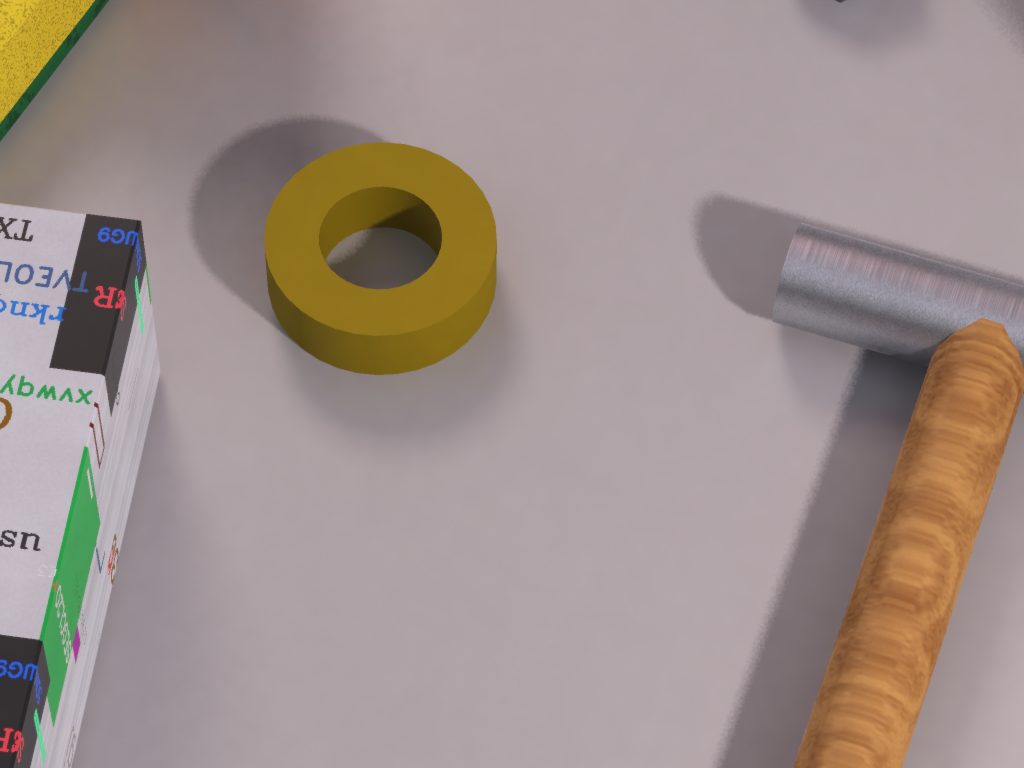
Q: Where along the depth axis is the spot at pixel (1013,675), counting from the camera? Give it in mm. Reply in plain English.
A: The depth is 1007 millimeters.
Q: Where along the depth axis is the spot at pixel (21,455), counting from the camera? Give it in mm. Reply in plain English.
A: The depth is 955 millimeters.
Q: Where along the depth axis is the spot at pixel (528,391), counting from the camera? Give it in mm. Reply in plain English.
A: The depth is 1050 millimeters.
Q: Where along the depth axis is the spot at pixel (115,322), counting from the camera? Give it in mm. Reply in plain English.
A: The depth is 976 millimeters.
